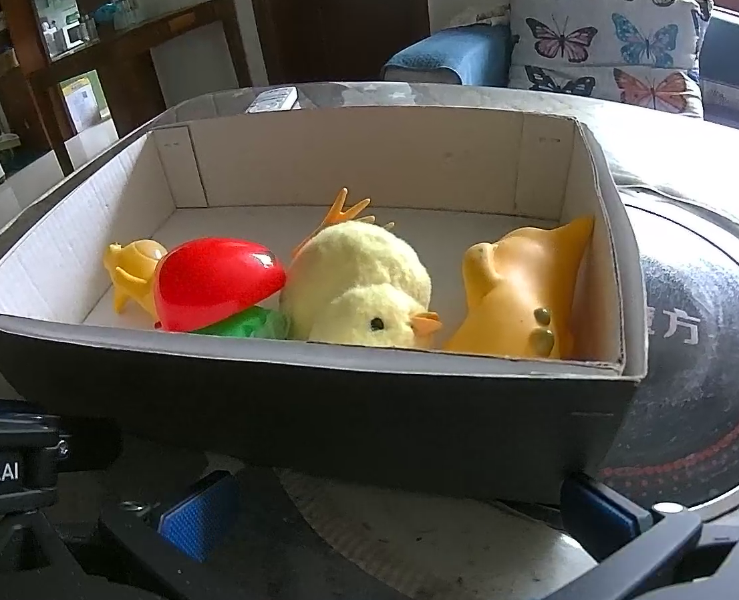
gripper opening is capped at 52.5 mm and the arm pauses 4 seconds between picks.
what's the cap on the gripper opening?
52.5 mm

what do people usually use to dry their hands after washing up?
a towel

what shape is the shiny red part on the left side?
it's a smooth, rounded dome.

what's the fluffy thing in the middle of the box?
it's a pale yellow toy chick lying on its side.

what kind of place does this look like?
a living room in a home

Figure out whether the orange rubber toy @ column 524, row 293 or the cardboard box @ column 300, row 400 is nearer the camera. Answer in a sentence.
For the cardboard box @ column 300, row 400 versus the orange rubber toy @ column 524, row 293, closer to the camera is the cardboard box.

